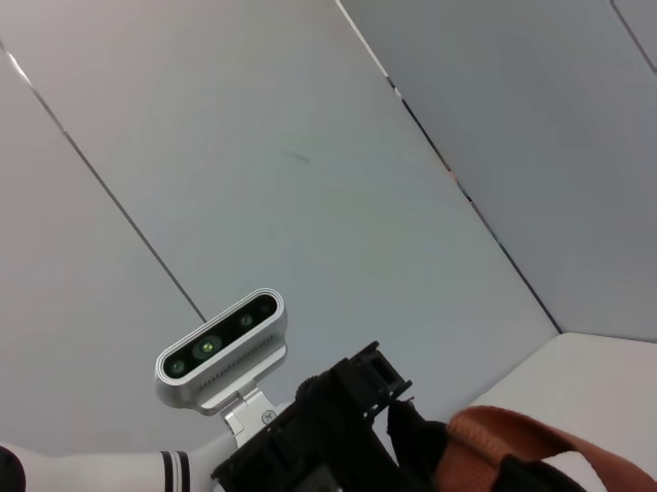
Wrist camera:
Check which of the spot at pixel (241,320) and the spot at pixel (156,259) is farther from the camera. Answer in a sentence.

That's the spot at pixel (156,259).

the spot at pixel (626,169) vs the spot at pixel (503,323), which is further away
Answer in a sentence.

The spot at pixel (503,323) is the farther one.

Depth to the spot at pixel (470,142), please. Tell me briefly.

Somewhere near 87.4 cm.

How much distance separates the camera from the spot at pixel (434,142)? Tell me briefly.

94.5 cm.

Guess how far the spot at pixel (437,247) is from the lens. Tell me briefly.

Roughly 96.6 cm from the viewpoint.

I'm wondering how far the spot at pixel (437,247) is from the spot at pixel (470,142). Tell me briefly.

Around 17.6 cm, point to point.

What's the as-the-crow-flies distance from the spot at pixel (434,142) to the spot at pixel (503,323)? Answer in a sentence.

My estimate is 30.5 cm.

